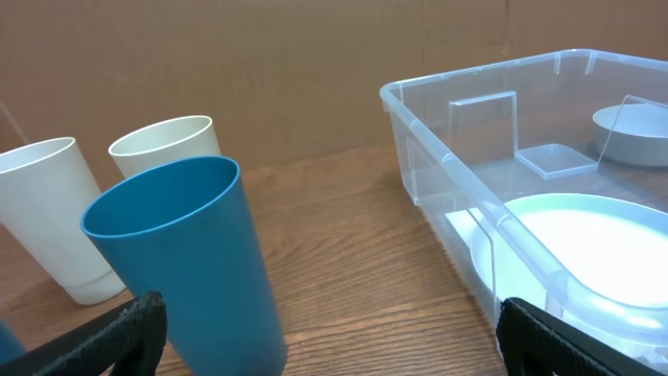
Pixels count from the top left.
State the lateral offset of the blue cup at pixel (179, 260) with respect to the gripper tips.
A) left 80mm B) right 80mm
A
Robot self-check: advance 100mm in gripper direction; still short of the blue cup at pixel (179, 260)?
A) No B) Yes
A
